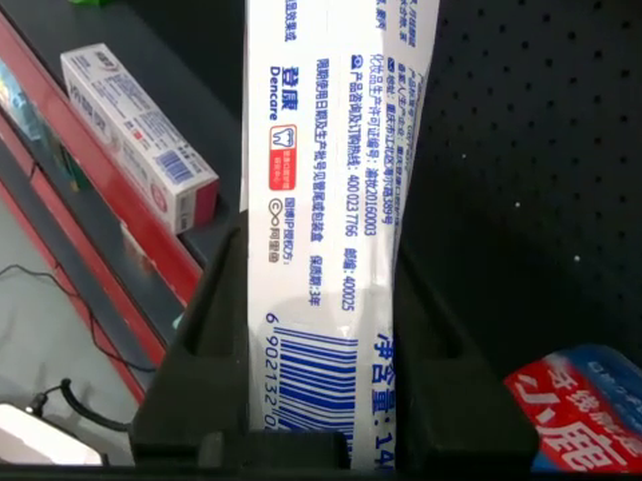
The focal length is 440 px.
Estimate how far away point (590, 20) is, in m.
0.29
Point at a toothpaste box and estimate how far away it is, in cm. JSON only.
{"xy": [161, 162], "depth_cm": 35.5}
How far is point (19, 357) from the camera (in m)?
1.19
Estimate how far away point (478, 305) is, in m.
0.43
